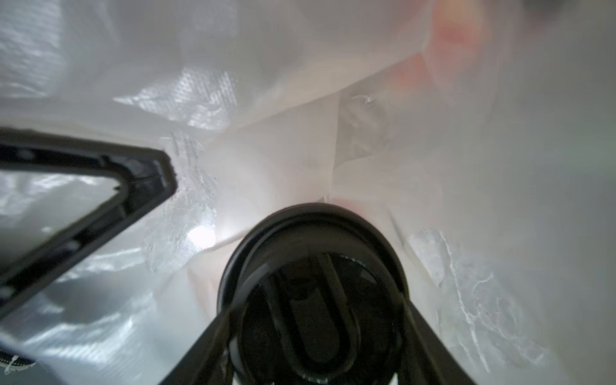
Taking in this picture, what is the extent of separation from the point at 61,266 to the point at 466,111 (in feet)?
1.281

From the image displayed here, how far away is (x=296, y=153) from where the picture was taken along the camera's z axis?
29.3 centimetres

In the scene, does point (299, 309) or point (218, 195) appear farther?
point (218, 195)

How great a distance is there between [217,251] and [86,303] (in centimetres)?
19.3

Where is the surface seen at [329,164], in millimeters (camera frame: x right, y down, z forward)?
(31, -36, 295)

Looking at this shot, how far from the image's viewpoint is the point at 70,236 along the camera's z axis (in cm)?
6.2

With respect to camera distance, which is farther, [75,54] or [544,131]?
[544,131]

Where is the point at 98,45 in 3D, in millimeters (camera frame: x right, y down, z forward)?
(-268, -177, 278)

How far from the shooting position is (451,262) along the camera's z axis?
1.014 feet

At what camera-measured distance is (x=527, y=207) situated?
30.7 centimetres

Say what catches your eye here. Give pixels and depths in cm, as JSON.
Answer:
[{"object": "black lid", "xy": [313, 283], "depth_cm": 8.4}]

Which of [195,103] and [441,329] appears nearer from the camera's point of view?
[195,103]

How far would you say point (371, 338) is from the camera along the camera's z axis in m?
0.084

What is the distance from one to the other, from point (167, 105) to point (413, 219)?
36.3 cm

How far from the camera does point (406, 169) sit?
0.298m

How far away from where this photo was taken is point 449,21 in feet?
0.937

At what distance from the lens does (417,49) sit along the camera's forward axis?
0.944 feet

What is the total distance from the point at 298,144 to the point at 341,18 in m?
0.163
